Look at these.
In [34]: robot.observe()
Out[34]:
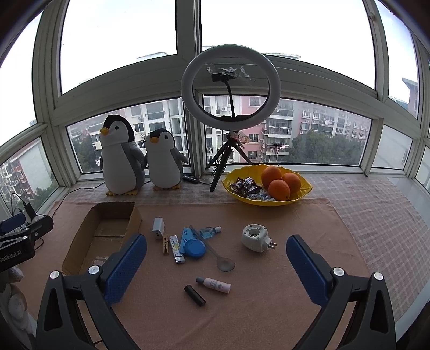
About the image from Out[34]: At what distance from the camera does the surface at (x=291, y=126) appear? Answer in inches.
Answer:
Approx. 23.6 inches.
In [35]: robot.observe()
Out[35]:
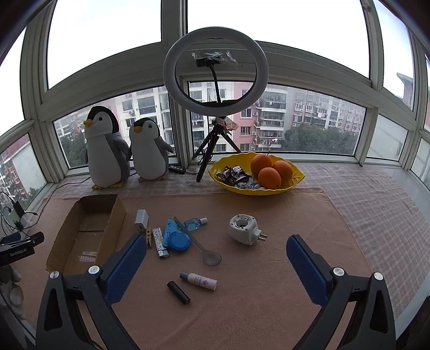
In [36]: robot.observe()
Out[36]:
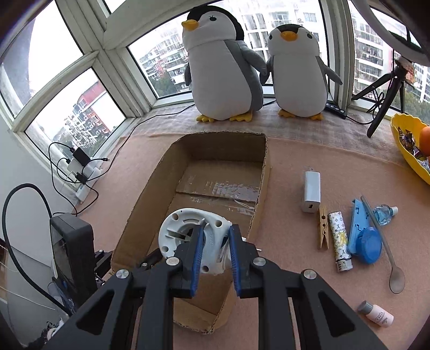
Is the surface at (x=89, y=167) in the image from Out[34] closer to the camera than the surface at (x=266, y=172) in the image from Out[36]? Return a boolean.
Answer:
False
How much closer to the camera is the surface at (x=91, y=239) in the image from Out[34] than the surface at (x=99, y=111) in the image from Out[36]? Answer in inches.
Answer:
4.6 inches.
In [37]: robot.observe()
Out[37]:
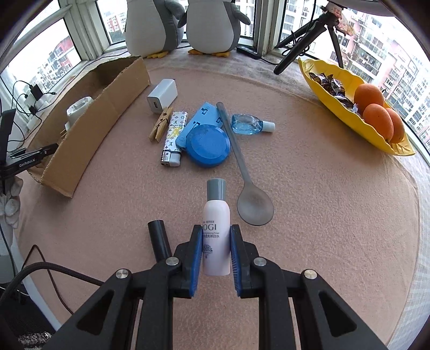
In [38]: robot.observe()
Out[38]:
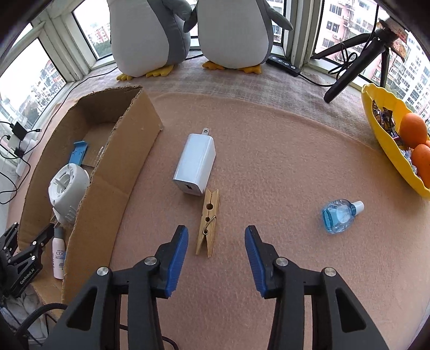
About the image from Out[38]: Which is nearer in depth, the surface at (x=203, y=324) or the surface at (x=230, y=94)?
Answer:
The surface at (x=203, y=324).
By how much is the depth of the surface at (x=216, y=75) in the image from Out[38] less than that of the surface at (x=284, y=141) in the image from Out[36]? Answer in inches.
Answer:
2.3 inches.
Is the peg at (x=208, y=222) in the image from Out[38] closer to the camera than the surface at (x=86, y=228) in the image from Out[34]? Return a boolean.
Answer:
True
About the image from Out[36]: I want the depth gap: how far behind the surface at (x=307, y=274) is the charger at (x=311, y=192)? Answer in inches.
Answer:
Approx. 5.0 inches.
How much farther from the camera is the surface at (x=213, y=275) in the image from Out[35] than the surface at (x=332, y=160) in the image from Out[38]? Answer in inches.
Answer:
5.4 inches.
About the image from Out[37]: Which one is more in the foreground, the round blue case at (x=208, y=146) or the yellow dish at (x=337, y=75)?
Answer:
The round blue case.
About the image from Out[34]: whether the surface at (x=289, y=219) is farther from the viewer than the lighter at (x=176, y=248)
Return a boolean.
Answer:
True
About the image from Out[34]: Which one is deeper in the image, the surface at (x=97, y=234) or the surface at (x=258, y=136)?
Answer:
The surface at (x=258, y=136).
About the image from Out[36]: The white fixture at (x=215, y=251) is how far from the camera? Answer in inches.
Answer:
Approx. 4.1 inches.
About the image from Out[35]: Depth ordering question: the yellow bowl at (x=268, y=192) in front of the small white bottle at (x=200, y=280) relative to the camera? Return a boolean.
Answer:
False
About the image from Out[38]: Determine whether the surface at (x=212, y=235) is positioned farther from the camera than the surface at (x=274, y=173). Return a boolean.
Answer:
False
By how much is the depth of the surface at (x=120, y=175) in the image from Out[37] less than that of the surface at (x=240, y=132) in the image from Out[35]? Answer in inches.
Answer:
17.2 inches.
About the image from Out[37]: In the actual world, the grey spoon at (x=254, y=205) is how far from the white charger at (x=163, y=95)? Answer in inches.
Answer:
Approx. 7.3 inches.
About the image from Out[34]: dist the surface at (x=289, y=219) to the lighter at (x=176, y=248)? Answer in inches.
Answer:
Approx. 12.7 inches.
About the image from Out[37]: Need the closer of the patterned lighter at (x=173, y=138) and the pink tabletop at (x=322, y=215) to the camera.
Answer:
The pink tabletop.
